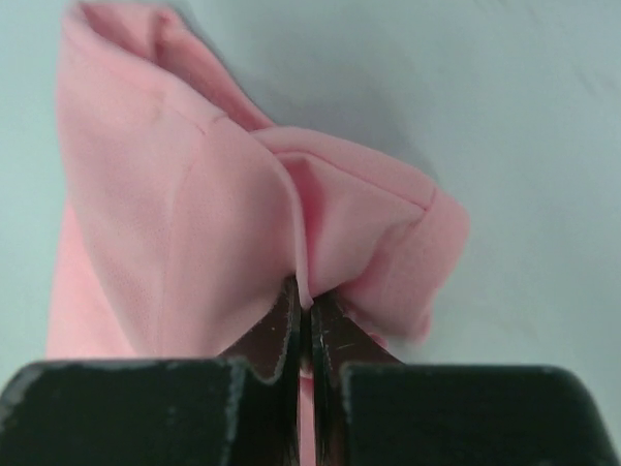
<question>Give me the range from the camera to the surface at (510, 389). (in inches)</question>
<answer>1.3 in</answer>
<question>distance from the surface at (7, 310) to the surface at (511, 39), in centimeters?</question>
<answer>27.9 cm</answer>
